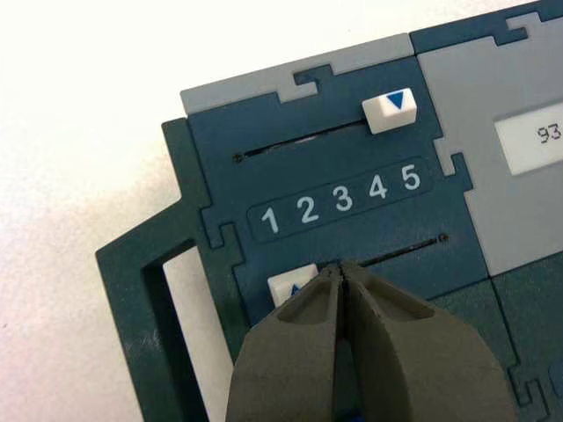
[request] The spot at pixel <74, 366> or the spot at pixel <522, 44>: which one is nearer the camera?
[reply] The spot at pixel <522, 44> is closest.
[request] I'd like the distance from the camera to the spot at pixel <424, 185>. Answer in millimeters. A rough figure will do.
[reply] Maybe 154 mm.
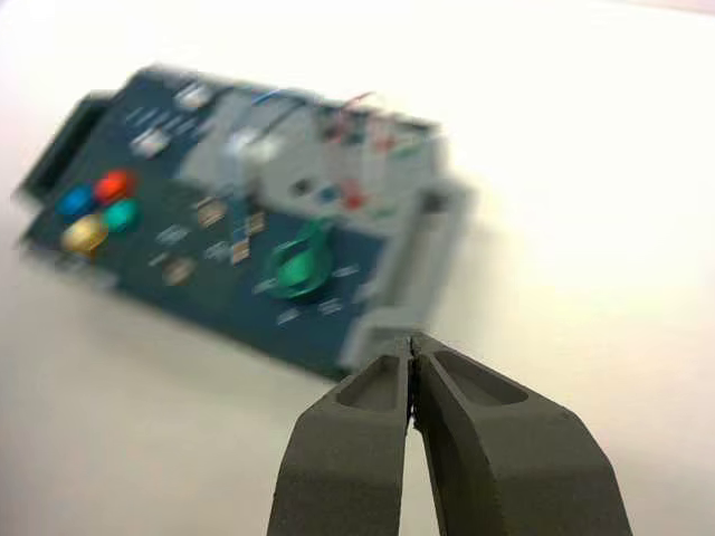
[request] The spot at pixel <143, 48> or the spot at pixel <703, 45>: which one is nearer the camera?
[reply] The spot at pixel <703, 45> is closest.
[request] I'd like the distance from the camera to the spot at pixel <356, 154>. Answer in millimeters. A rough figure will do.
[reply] Maybe 394 mm.
